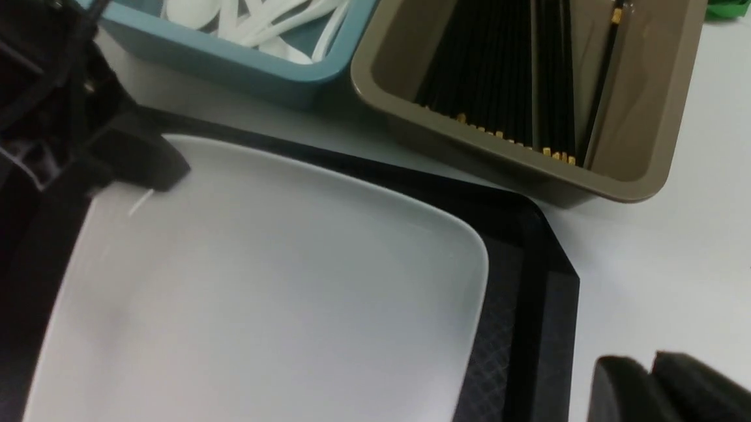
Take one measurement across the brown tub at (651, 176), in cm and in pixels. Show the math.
Actual size ≈ 23.4 cm
Edge pixels: (364, 101), (685, 101)
Size in pixels = 685 - 364 = 321 px
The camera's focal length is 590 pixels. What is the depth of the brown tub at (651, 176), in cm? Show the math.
Depth = focal length × actual size / size in pixels = 590 × 23.4 / 321 = 43.0 cm
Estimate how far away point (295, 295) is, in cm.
41.0
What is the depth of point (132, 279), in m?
0.393
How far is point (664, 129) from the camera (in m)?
0.421
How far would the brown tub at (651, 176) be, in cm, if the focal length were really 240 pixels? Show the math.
Depth = focal length × actual size / size in pixels = 240 × 23.4 / 321 = 17.5 cm
